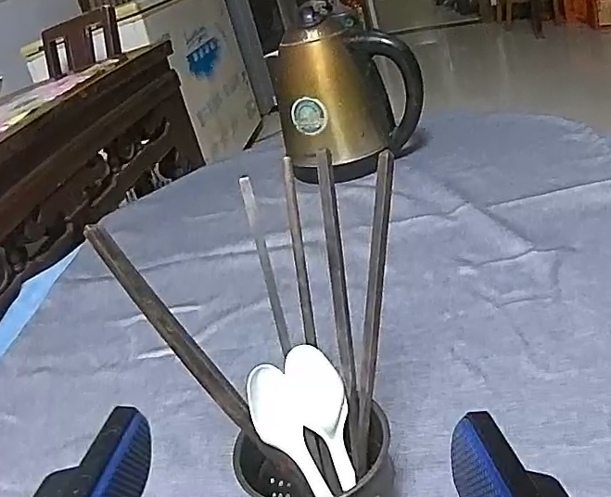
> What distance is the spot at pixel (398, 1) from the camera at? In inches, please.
about 185.0 inches
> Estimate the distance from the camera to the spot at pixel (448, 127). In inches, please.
about 32.9 inches
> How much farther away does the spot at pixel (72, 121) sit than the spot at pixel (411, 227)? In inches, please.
about 9.0 inches
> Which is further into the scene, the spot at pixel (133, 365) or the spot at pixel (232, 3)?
the spot at pixel (232, 3)
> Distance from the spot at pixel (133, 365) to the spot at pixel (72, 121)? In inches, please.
about 19.6 inches
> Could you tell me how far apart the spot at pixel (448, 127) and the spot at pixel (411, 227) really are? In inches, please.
about 11.6 inches
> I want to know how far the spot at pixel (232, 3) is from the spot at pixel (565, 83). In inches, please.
about 71.2 inches
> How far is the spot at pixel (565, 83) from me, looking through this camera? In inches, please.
about 102.7 inches
